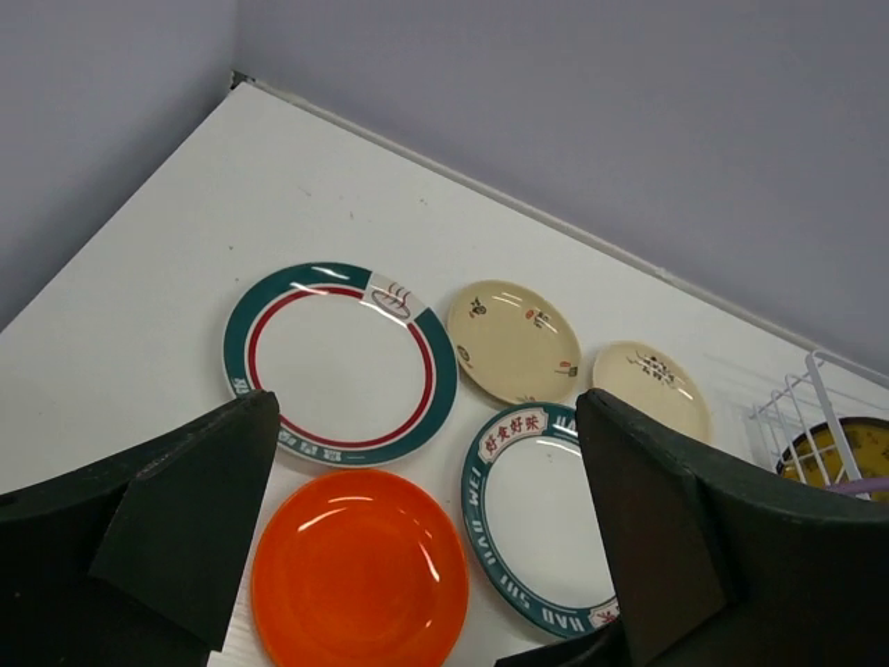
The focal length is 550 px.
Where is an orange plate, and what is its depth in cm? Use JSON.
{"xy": [363, 580], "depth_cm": 37.2}
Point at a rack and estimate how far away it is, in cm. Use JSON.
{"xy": [835, 375], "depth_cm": 76.6}
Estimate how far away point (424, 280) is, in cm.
55.6
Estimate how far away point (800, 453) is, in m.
0.562
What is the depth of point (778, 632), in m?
0.065
